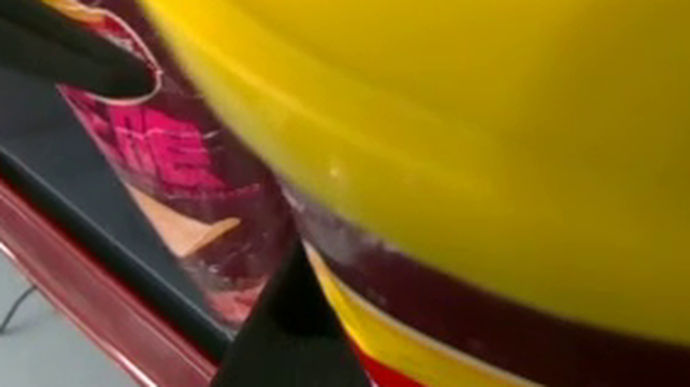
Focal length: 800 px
the spot at pixel column 179, row 297 distance from lens = 32.9 centimetres
the spot at pixel column 101, row 236 distance from lens = 35.6 centimetres
the spot at pixel column 1, row 356 distance from lens = 139.7 centimetres
the spot at pixel column 18, row 216 distance from lens = 37.9 centimetres
the spot at pixel column 106, row 192 distance from lens = 36.6 centimetres
real distance the spot at pixel column 18, row 216 to the spot at pixel column 1, row 356 = 111.5 centimetres
